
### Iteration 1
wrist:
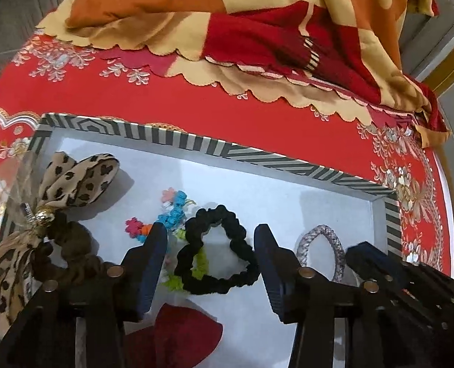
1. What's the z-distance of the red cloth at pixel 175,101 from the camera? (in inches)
about 7.9 inches
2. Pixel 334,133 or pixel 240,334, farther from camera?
pixel 334,133
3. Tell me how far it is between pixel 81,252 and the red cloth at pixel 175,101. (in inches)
about 6.1 inches

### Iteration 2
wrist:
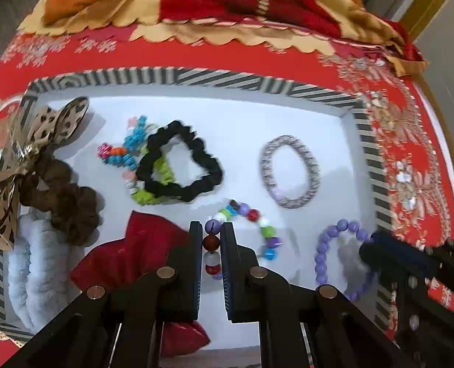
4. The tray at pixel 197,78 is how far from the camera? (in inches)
about 6.8 inches
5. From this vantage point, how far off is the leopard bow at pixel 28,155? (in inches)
about 4.6 inches

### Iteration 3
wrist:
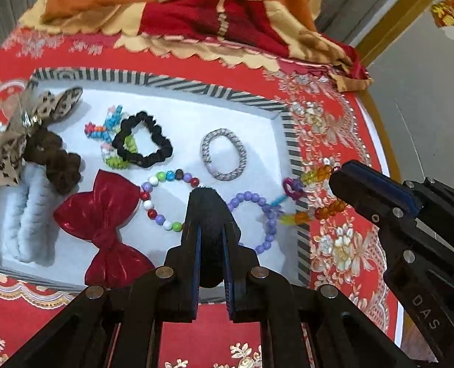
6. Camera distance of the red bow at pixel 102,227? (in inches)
about 6.8 inches
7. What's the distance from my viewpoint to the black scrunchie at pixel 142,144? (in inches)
about 9.0 inches
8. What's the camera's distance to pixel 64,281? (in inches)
about 6.2 inches
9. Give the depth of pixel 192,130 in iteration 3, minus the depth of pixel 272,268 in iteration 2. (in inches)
3.6 inches
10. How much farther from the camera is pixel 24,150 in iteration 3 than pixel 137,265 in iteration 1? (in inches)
1.8 inches

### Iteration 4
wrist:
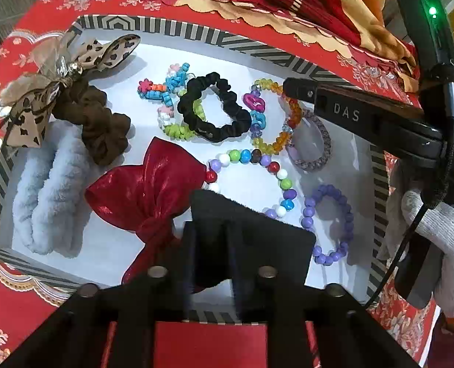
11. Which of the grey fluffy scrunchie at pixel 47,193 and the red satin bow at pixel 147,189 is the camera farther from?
the red satin bow
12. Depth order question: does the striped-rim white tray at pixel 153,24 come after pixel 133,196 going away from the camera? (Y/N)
Y
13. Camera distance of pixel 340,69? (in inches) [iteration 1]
about 10.4 inches
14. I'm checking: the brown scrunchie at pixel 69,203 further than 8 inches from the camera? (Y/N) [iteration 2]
N
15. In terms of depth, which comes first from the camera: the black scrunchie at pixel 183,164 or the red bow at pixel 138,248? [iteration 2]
the red bow
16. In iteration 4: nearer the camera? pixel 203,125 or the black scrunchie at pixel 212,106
pixel 203,125
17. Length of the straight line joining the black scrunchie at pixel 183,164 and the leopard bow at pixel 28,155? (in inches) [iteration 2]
about 4.9 inches
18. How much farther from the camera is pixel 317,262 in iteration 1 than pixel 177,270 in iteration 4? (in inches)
3.9 inches
